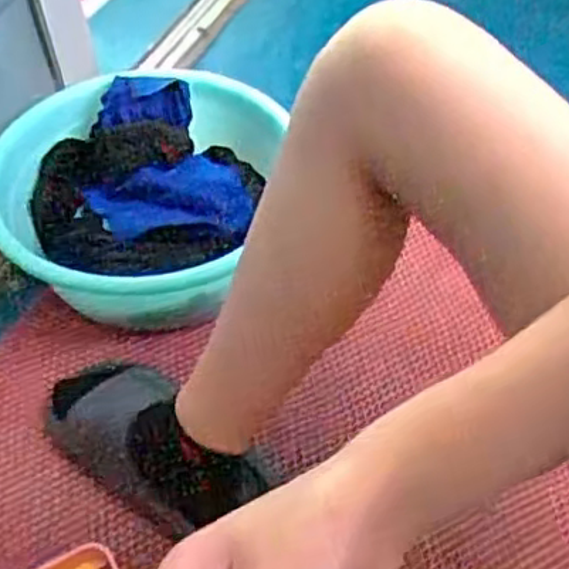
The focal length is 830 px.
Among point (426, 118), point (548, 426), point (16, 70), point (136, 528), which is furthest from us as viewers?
point (16, 70)

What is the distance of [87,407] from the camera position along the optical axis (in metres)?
0.759

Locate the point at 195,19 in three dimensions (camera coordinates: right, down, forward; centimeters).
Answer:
(-12.6, -37.7, 118.7)

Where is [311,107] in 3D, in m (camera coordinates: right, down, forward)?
(0.019, -0.121, 0.565)

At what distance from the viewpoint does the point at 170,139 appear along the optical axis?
36.07 inches

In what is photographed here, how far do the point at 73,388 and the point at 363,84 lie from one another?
0.395m

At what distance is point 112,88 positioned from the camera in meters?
0.905

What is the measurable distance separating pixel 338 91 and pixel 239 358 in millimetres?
224

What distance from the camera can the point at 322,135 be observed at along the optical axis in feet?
1.909

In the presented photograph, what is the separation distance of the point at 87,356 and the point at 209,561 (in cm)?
60.0

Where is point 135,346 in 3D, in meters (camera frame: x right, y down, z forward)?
(-0.153, 0.064, 0.875)

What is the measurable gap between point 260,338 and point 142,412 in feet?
0.543

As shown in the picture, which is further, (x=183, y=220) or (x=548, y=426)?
(x=183, y=220)

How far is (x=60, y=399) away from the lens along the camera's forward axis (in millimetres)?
766

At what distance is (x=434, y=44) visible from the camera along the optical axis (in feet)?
1.763

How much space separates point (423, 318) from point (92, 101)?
0.463m

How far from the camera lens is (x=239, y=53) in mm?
1242

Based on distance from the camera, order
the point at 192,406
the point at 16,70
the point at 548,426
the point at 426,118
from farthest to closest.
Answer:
the point at 16,70
the point at 192,406
the point at 426,118
the point at 548,426

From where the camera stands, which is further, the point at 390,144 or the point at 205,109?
the point at 205,109

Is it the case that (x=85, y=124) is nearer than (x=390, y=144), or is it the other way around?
(x=390, y=144)

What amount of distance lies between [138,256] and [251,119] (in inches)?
8.23

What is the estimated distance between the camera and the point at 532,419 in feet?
1.120

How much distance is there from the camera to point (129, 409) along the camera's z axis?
0.756m
